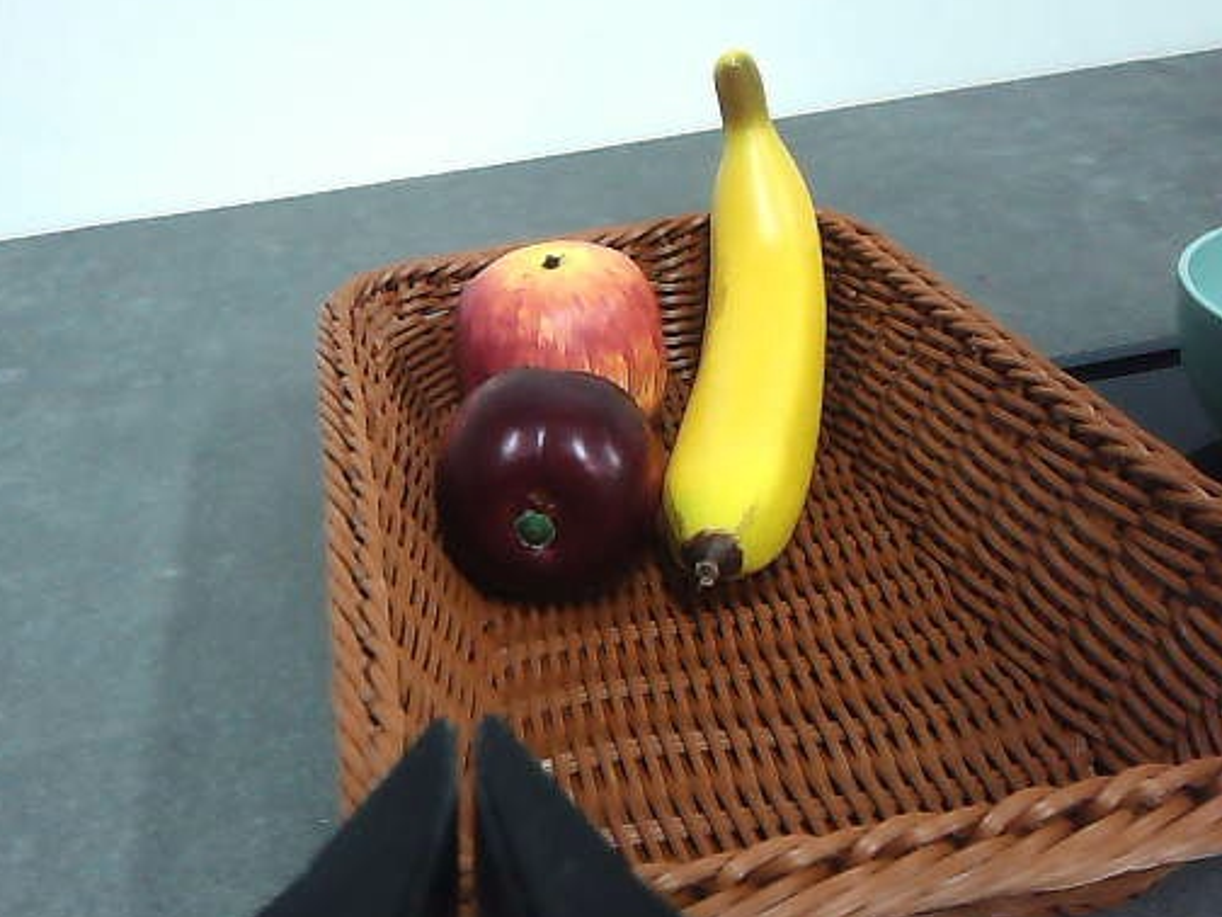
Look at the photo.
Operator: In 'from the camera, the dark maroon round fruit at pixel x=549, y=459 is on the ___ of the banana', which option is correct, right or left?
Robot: left
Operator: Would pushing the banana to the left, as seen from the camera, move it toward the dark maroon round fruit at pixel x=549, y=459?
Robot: yes
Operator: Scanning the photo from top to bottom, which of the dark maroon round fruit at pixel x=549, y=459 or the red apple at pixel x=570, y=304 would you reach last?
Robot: the dark maroon round fruit
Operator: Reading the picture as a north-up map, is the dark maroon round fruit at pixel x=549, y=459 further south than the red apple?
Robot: yes
